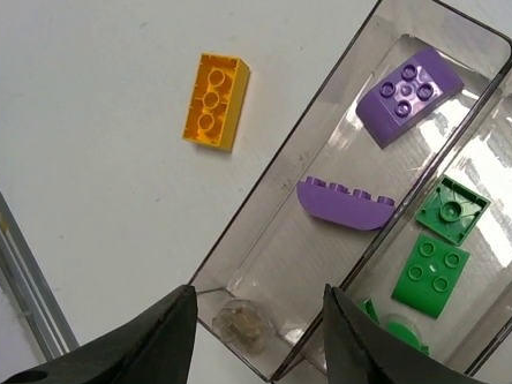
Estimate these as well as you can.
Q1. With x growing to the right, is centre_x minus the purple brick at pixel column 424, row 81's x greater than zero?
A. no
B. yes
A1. A

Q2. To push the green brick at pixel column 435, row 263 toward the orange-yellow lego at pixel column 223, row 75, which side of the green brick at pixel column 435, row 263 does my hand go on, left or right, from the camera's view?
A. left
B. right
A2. B

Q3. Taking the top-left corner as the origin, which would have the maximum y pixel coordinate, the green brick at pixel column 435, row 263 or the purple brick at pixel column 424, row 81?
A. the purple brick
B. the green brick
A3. B

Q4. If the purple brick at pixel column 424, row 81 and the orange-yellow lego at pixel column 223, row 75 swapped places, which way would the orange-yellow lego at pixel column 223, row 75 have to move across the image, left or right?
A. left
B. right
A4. B

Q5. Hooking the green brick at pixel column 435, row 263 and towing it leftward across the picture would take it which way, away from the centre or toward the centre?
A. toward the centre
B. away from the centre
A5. A

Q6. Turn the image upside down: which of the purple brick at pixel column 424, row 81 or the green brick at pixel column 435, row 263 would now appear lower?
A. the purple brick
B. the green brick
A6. A

